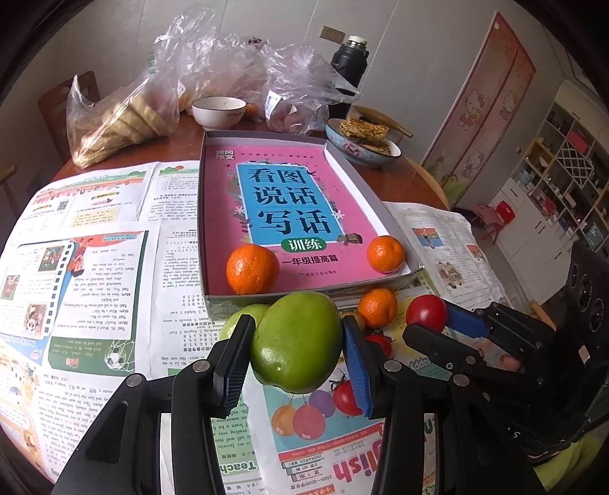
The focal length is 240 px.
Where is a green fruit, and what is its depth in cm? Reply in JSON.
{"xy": [297, 343], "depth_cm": 9.4}
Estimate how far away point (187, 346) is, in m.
0.165
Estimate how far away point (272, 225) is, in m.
0.260
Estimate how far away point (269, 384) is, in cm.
9.5
